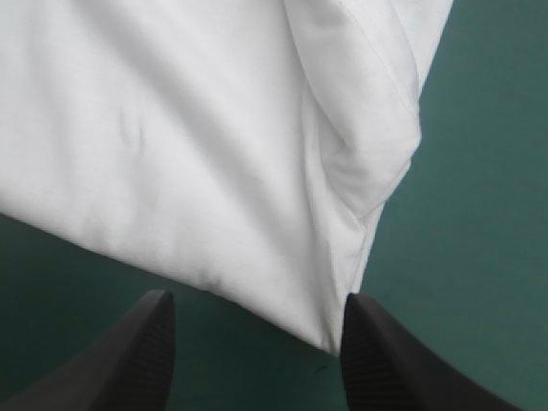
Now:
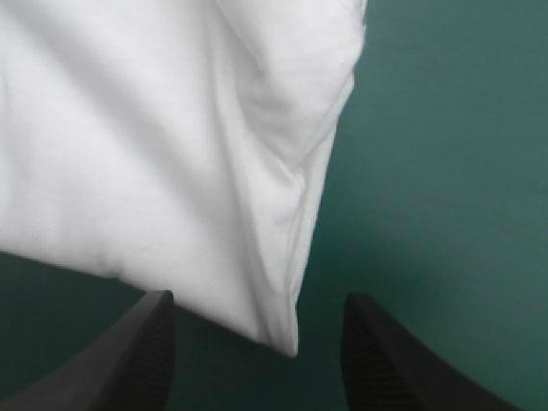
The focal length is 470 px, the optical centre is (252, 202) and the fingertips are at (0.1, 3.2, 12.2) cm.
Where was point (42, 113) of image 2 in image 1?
[168, 160]
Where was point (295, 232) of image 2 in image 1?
[358, 265]
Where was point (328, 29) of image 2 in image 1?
[400, 126]
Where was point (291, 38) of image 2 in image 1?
[374, 129]
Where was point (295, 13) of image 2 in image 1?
[378, 113]
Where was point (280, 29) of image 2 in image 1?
[367, 122]
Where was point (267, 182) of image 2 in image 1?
[341, 227]
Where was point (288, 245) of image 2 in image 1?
[352, 274]
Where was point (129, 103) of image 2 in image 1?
[236, 160]
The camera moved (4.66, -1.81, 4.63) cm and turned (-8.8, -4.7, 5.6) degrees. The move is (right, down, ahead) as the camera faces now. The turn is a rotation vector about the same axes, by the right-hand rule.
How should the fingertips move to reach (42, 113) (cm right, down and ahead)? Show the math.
Match in image 1: (168, 160)
Lens distortion: small
Without the rotation = (168, 160) rotated by (8.8, 4.7, -5.6) degrees = (198, 93)
Shift in x = 198 − 42 = 156 px
Pixels from centre = 198 − 252 = -54 px
Depth = (focal length × move right − pixels from centre × move ahead) / shift = (470 × 4.66 − (-54) × 4.63) / 156 = (2190.2 − (-250.02)) / 156 = 2440.22 / 156 = 15.6 cm
Right of the camera = (x − centre x) × depth / focal length = (42 − 252) × 15.6 / 470 = -7.0 cm
Down from the camera = (y − centre y) × depth / focal length = (113 − 202) × 15.6 / 470 = -3.0 cm
Offset = (right, down, depth) − fingertips = (-7.0, -3.0, 15.6) − (0.1, 3.2, 12.2) = (-7.1, -6.2, 3.4) cm
Would closing now pinch that exact spot? no
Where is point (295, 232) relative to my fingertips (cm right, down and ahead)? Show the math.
Match in image 1: (358, 265)
Lens distortion: small
Without the rotation = (358, 265) rotated by (8.8, 4.7, -5.6) degrees = (401, 180)
Shift in x = 401 − 295 = 106 px
Pixels from centre = 401 − 252 = 149 px
Depth = (focal length × move right − pixels from centre × move ahead) / shift = (470 × 4.66 − 149 × 4.63) / 106 = (2190.2 − 689.87) / 106 = 1500.33 / 106 = 14.2 cm
Right of the camera = (x − centre x) × depth / focal length = (295 − 252) × 14.2 / 470 = 1.3 cm
Down from the camera = (y − centre y) × depth / focal length = (232 − 202) × 14.2 / 470 = 0.9 cm
Offset = (right, down, depth) − fingertips = (1.3, 0.9, 14.2) − (0.1, 3.2, 12.2) = (1.2, -2.3, 2.0) cm
Would closing now pinch that exact spot? no
